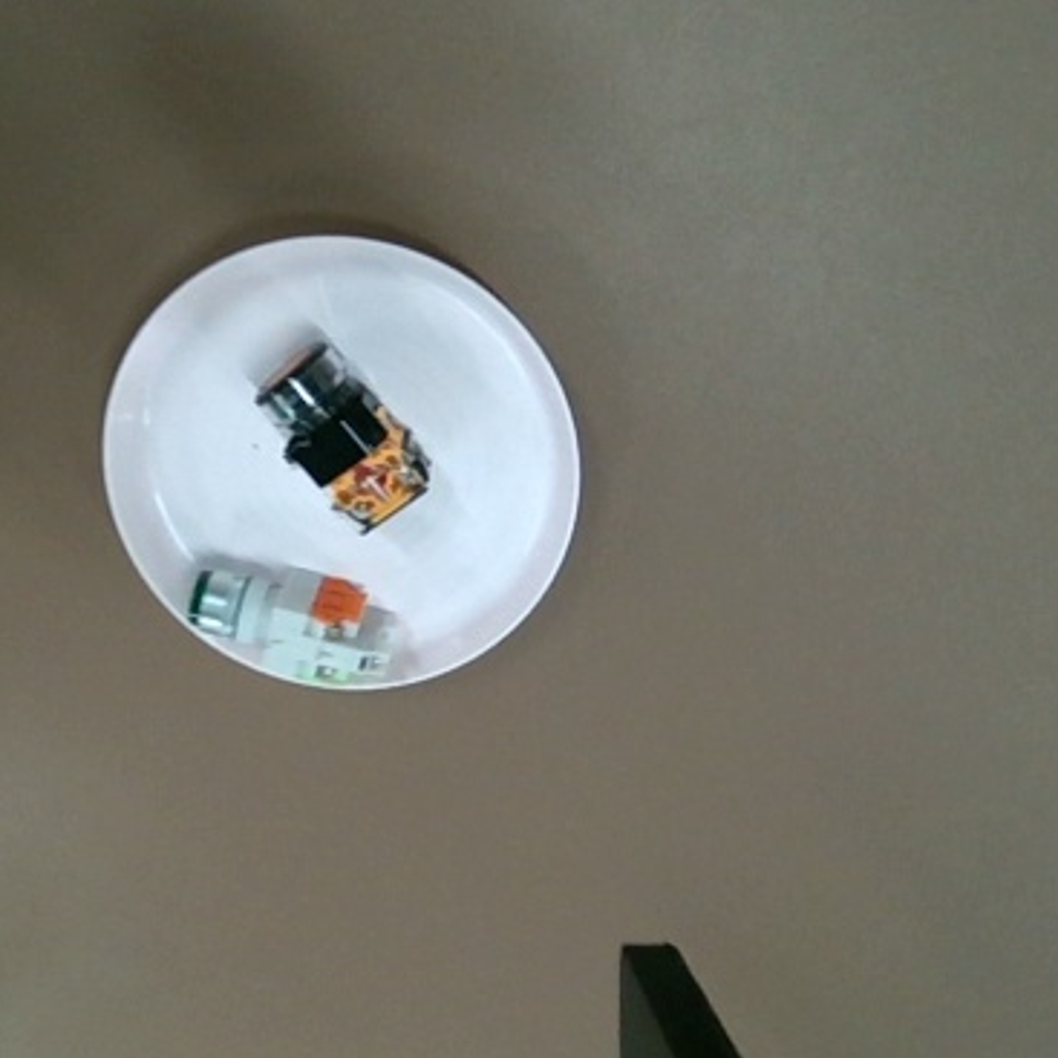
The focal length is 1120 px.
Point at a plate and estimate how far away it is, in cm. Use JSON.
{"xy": [206, 491], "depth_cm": 45.2}
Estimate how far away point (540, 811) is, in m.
0.50
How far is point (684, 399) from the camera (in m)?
0.42
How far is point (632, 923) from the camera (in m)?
0.52
